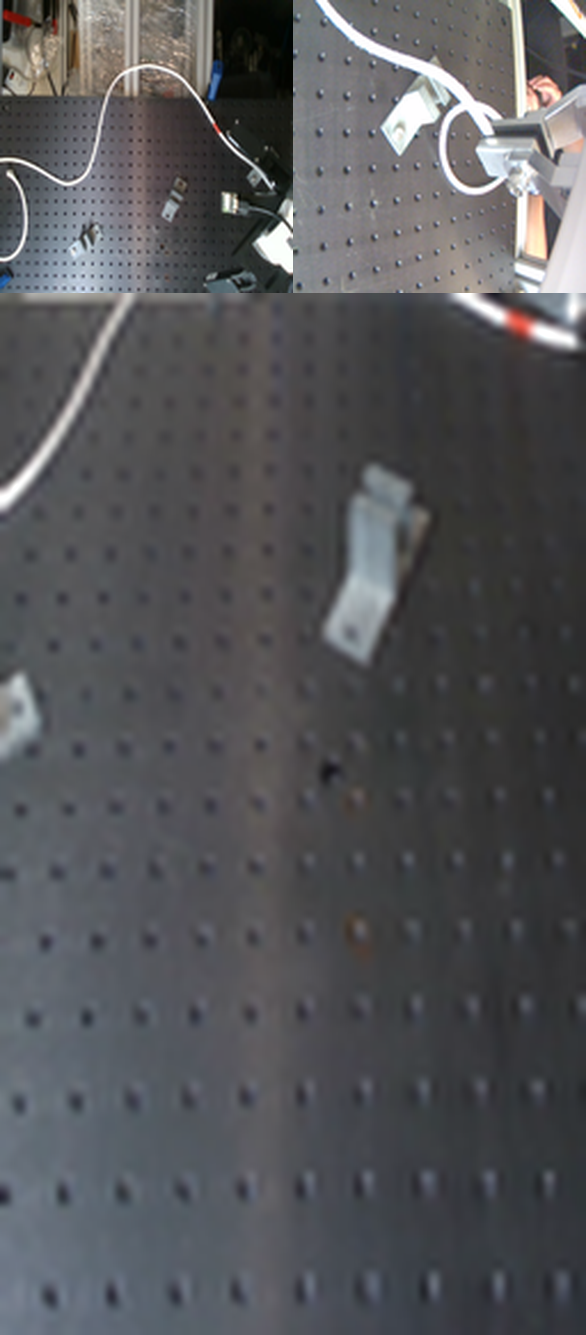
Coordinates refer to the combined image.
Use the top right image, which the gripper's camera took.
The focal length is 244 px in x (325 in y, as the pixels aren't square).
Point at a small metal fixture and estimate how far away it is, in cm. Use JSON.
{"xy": [413, 108], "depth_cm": 23.7}
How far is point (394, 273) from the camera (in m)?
0.230
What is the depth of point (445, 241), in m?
0.270
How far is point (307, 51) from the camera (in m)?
0.180
